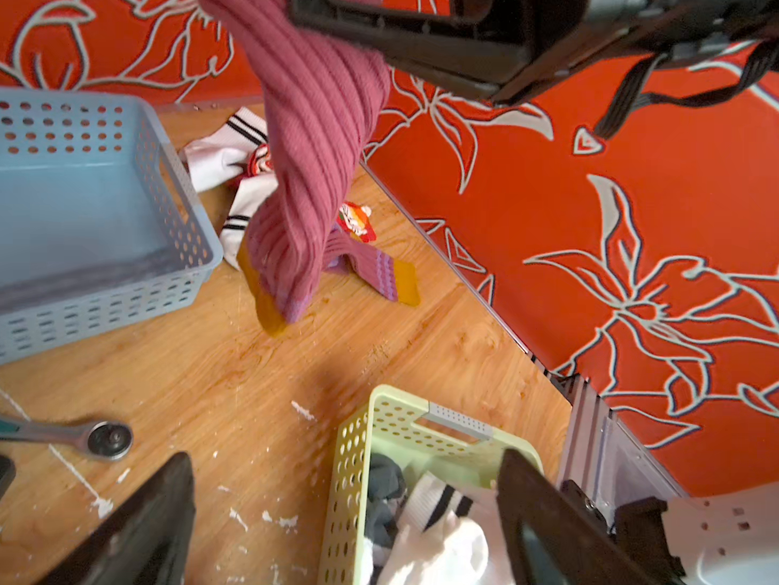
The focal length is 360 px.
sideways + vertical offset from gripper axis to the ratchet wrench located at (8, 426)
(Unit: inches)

9.4in left and 4.8in down

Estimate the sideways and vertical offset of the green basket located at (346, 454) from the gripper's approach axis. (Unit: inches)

0.1in right and 8.2in down

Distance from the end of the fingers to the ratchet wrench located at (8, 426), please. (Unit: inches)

11.5in

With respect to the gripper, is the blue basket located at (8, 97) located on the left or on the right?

left

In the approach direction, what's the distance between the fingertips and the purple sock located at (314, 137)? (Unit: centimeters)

8.5cm

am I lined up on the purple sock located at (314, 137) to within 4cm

no

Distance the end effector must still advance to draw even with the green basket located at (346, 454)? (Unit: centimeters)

16.0cm

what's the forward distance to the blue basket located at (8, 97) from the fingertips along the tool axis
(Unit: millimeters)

278mm

